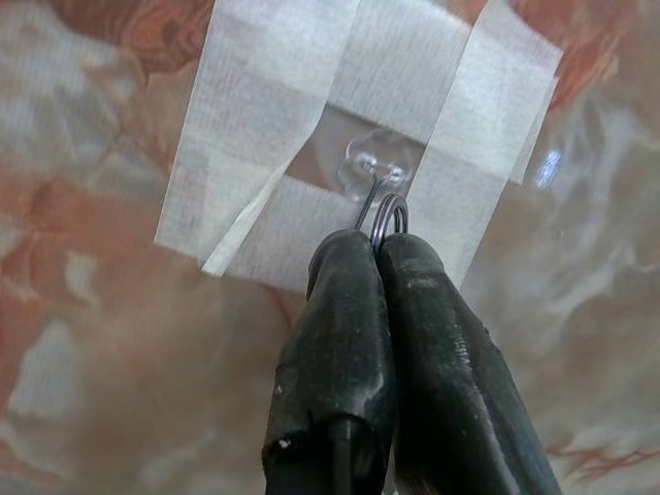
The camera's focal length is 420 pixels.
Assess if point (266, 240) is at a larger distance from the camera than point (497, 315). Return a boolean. False
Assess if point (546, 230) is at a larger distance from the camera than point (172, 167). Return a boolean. True
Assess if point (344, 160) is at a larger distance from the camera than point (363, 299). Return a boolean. True
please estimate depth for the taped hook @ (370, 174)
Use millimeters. I'd say 126 millimetres.
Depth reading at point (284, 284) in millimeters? About 132 millimetres from the camera.
